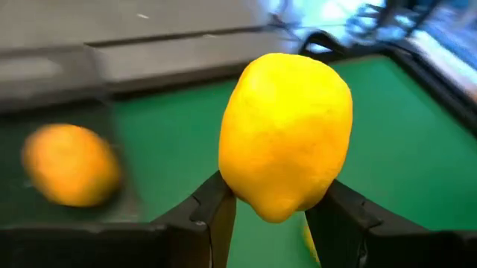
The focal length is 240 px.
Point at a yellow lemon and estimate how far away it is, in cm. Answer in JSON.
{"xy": [287, 120], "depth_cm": 7.0}
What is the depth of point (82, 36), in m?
1.485
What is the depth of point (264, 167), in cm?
7.6
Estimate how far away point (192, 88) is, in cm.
34.6
